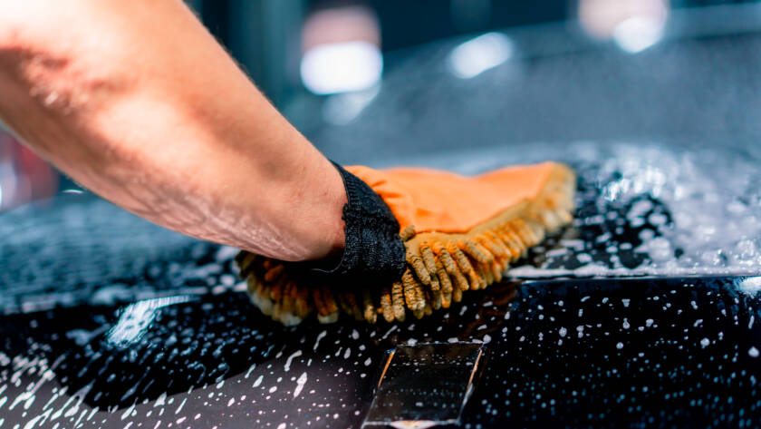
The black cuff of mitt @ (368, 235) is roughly 7.0 cm across.
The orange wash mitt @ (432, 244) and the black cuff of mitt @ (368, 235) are 5.2 cm apart.
